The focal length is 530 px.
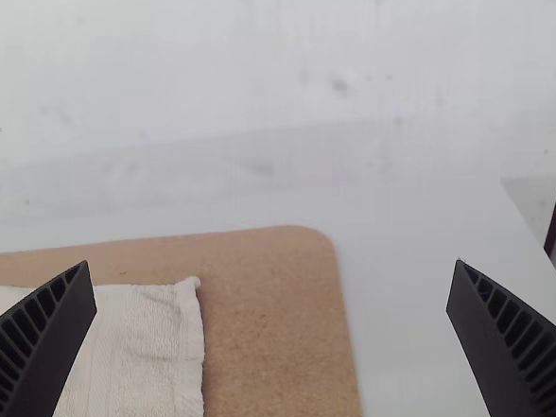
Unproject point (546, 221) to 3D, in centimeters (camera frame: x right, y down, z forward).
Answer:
(53.7, 2.5, 91.8)

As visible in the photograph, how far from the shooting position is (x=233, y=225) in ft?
1.52

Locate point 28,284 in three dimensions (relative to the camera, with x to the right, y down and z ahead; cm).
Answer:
(-22.9, 6.9, 42.4)

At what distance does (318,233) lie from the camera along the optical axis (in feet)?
1.44

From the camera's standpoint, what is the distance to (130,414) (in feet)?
0.99

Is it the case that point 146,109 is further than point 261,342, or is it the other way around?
point 146,109

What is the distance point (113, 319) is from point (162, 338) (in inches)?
1.90

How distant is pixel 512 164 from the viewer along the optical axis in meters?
0.82

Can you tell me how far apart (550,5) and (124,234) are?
0.68 metres

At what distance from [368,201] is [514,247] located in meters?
0.14

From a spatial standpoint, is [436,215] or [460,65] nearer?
[436,215]

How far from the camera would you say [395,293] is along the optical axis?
0.38 meters

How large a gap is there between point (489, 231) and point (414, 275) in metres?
0.09

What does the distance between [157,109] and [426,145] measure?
1.355 feet

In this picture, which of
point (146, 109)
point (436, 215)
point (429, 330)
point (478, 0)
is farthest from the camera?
point (146, 109)

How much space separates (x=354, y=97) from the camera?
2.398ft

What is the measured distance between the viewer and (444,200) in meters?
0.47

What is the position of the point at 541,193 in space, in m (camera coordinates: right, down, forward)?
(0.497, -0.030, 0.868)

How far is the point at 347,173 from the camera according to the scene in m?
0.81

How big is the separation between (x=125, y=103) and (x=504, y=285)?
1.864 ft

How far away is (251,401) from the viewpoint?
312 mm

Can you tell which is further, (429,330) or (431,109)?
(431,109)

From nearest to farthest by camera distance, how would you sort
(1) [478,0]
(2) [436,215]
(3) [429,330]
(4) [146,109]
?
(3) [429,330] → (2) [436,215] → (1) [478,0] → (4) [146,109]
